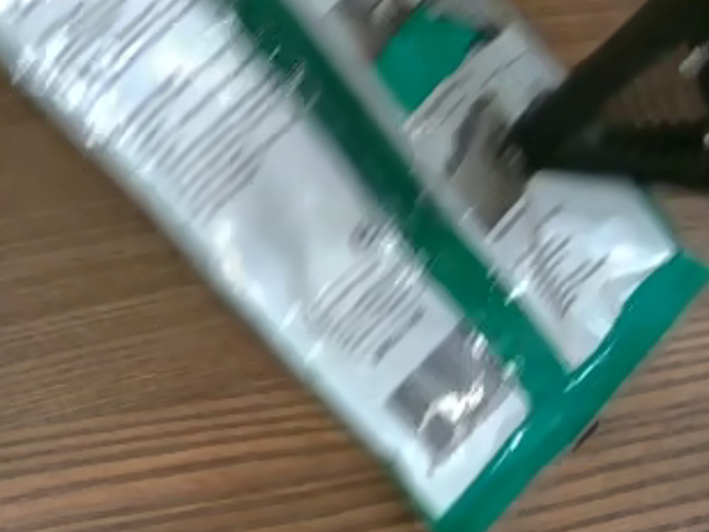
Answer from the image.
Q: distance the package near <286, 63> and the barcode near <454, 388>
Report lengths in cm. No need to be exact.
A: 12 centimeters.
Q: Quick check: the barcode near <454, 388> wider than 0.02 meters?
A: Yes.
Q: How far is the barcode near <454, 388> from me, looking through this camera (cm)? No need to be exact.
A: 25 centimeters.
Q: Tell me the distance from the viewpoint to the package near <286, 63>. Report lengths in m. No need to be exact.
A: 0.24 meters.
